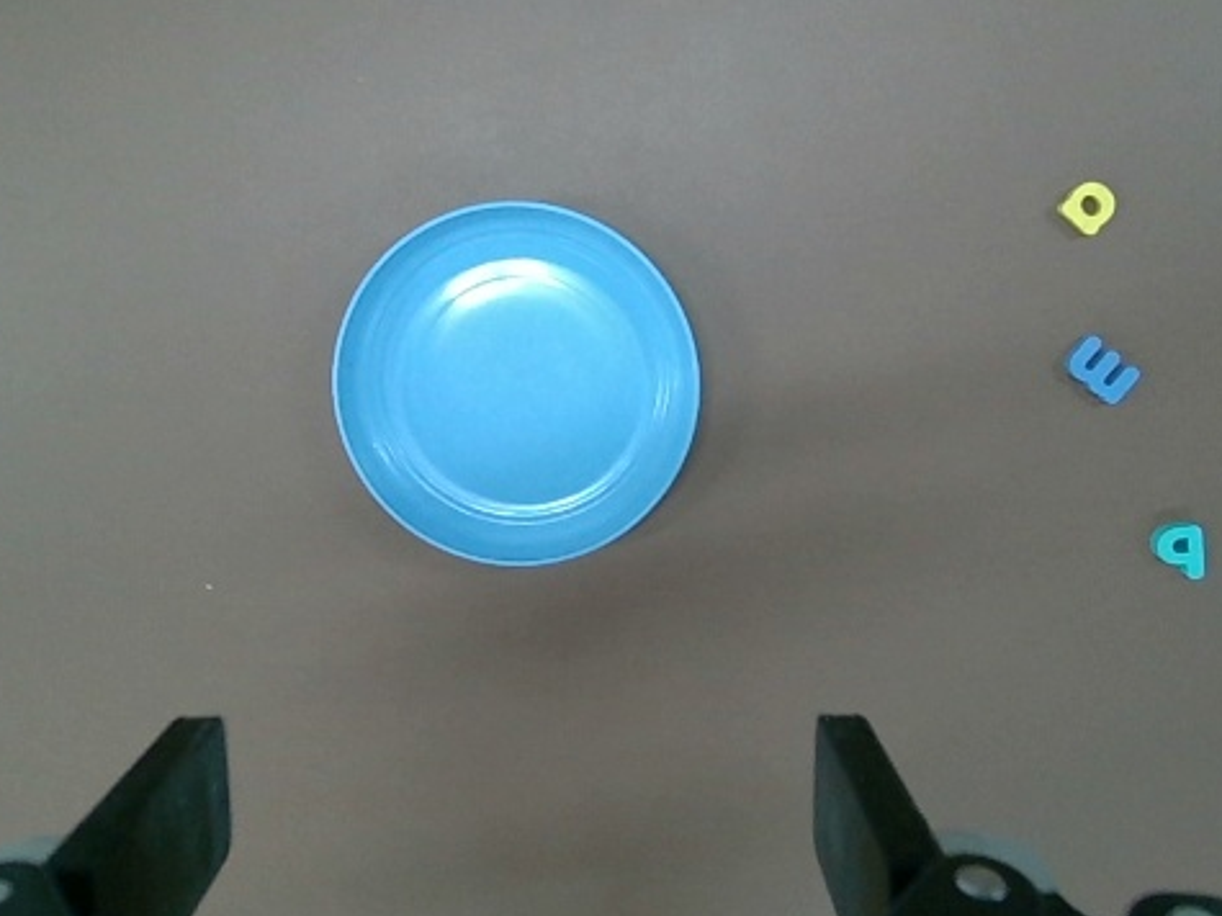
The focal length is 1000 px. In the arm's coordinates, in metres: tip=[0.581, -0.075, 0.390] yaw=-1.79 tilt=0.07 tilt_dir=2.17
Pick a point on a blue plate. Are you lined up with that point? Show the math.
Blue plate: at (518, 361)
Going straight down, the gripper lands at: (602, 376)
Gap right in the picture ≈ -0.046 m
Gap up in the picture ≈ 0.009 m
Picture right, in the arm's axes = (cos(yaw), sin(yaw)) = (cos(-1.79), sin(-1.79)) = (-0.217, -0.976)
Picture up, in the arm's axes = (-sin(yaw), cos(yaw)) = (0.976, -0.217)
Move = gap right · picture right + gap up · picture up = -0.046 · (-0.217, -0.976) + 0.009 · (0.976, -0.217) = (0.019, 0.043) m
Target = tip + move = (0.581, -0.075) + (0.019, 0.043) = (0.600, -0.032) m
Distance to move = √(0.019² + 0.043²) = 0.047 m
Lined up (within 0.02 m)? 0.047 ≥ 0.02, so no
